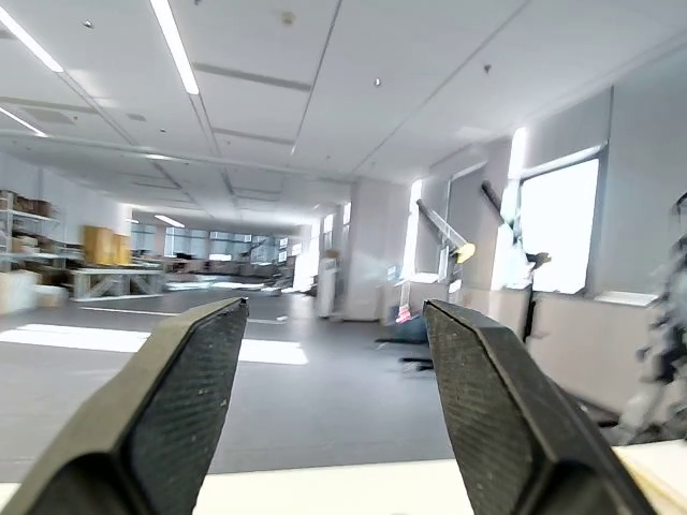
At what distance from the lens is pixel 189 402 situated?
0.220 ft

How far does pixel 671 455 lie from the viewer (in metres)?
0.591

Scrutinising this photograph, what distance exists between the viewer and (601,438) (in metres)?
0.048

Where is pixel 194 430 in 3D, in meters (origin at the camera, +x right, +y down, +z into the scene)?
(-0.031, 0.031, 0.068)

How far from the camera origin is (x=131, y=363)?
61 mm

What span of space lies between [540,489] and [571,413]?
13 millimetres

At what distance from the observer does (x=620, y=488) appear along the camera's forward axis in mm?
42

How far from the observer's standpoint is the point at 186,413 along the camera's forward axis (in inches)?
2.57

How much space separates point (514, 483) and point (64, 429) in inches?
2.92

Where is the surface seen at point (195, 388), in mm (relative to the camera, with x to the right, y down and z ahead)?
(-31, 23, 69)

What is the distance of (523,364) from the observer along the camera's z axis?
2.37 inches

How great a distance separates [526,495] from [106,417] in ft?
0.227

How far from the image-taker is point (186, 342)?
0.214 ft

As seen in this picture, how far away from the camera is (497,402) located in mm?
59

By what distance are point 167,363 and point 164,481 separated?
0.067 feet

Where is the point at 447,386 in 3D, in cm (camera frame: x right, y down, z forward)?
(2.6, 2.6, 8.2)
